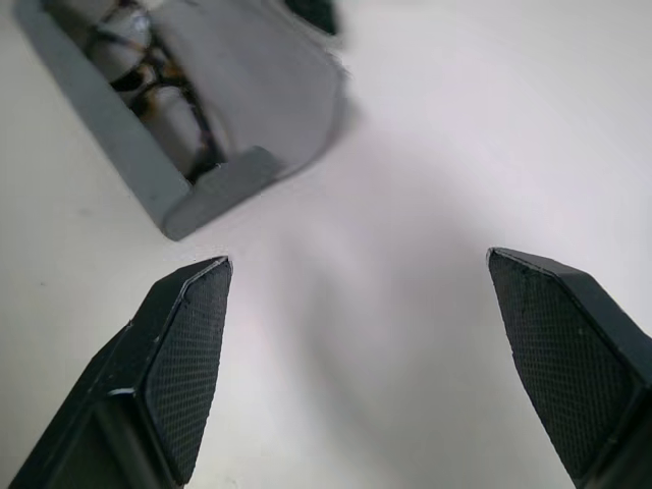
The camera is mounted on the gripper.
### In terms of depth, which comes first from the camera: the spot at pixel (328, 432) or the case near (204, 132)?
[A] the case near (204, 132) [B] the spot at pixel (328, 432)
[B] the spot at pixel (328, 432)

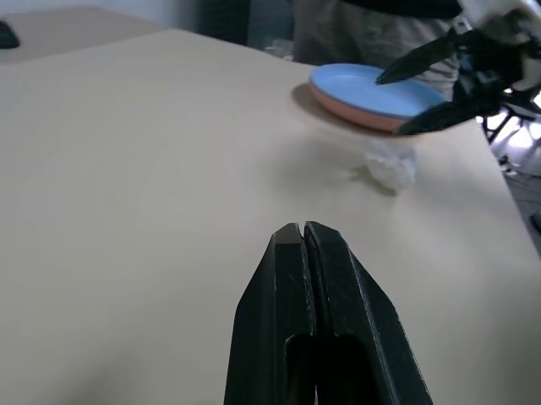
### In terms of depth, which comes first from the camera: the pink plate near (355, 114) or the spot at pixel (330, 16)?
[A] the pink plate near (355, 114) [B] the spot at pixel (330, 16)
[A] the pink plate near (355, 114)

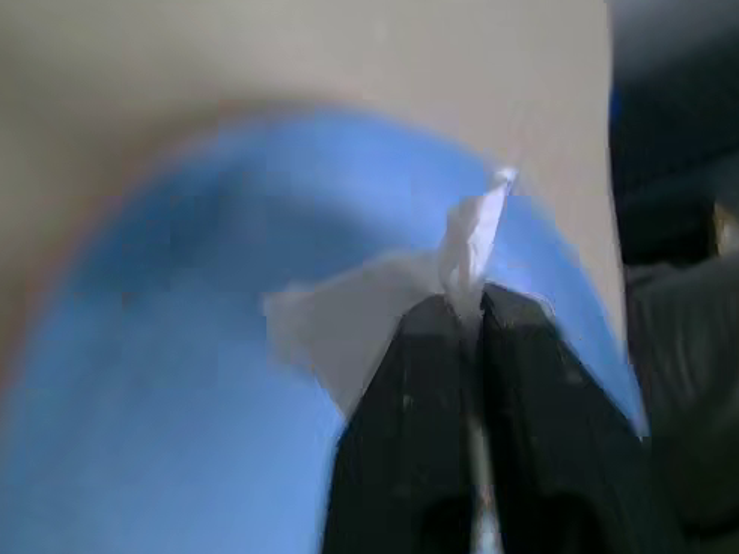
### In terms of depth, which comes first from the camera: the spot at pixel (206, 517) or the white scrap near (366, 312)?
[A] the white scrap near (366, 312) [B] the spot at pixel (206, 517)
[A] the white scrap near (366, 312)

